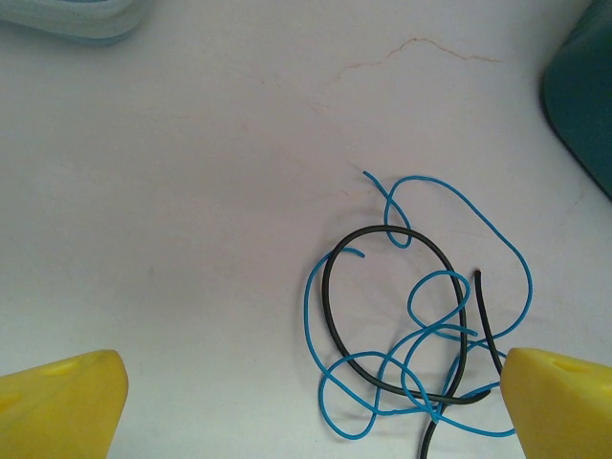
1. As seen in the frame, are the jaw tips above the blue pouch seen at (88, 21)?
No.
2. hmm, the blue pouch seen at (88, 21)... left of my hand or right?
For the blue pouch seen at (88, 21), it's left.
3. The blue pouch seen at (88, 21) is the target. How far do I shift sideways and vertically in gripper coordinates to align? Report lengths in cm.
To center the blue pouch seen at (88, 21) on the tool axis, the gripper moves 8.4 cm to the left and 8.2 cm up.
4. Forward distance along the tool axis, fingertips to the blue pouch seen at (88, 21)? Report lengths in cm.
Looks like 8.9 cm.
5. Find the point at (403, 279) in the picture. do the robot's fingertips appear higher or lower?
The robot's fingertips are lower in the picture.
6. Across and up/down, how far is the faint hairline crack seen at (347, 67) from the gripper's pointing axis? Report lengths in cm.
It's 2.0 cm to the right and 6.3 cm up in the gripper's frame.
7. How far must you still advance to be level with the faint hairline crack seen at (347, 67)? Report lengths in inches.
Close to 6.1 in.
